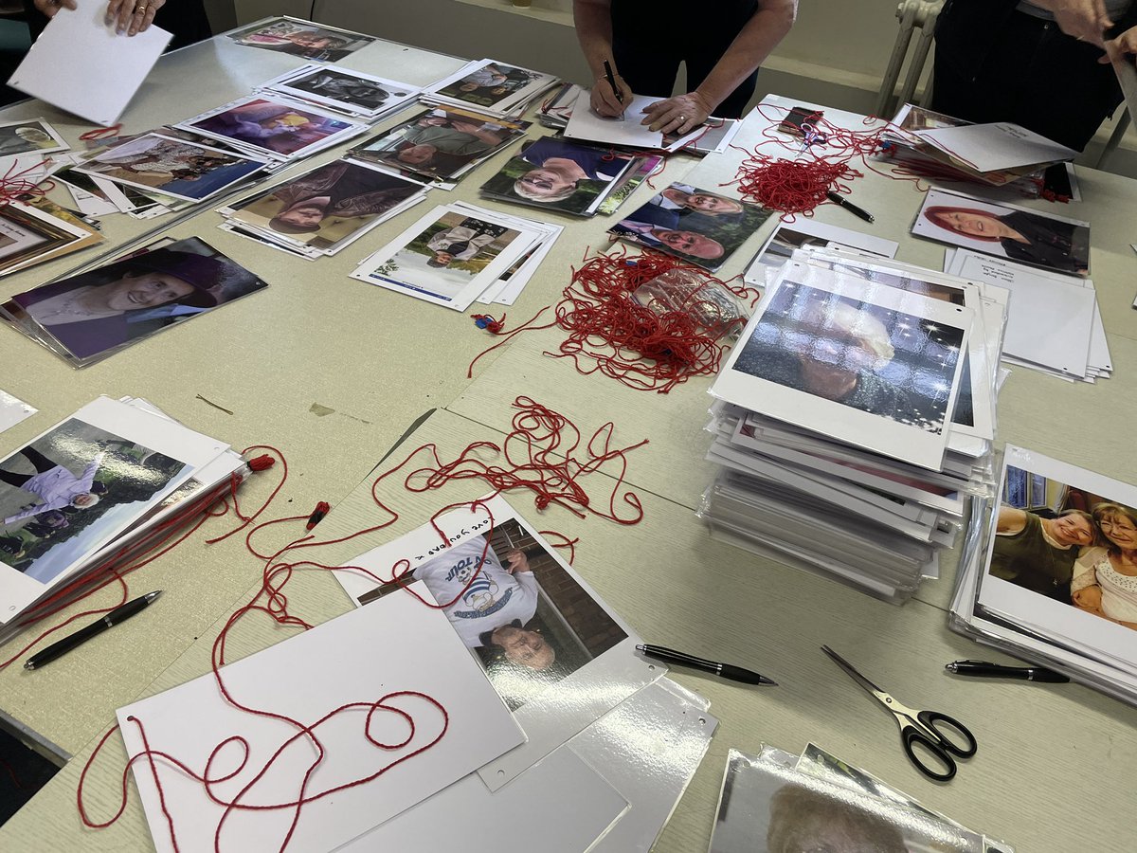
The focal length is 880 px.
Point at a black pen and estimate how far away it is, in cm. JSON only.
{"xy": [705, 665], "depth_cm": 79.1}
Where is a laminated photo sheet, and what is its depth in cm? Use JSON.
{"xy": [506, 604], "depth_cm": 83.6}
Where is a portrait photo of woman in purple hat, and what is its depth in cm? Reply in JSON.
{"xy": [135, 297], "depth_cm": 117.2}
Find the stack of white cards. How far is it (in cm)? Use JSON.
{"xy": [857, 420], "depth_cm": 80.4}
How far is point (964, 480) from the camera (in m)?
0.793
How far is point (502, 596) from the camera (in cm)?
84.1
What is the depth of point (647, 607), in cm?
84.3
